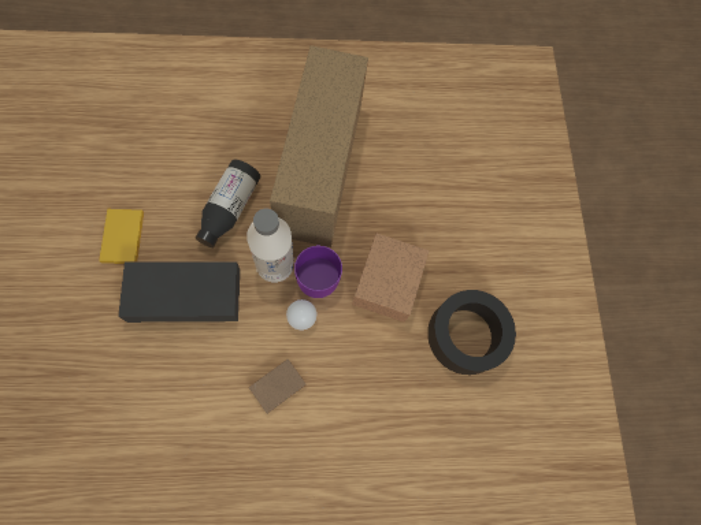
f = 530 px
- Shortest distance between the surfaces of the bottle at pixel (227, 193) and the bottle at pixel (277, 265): 5.1 cm
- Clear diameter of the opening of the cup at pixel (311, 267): 6.4 cm
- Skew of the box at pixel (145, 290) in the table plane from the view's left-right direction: 1 degree
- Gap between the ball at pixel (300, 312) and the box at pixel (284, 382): 4.2 cm
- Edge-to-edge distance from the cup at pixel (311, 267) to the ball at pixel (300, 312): 1.0 cm
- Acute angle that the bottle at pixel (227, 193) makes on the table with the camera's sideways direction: 67 degrees
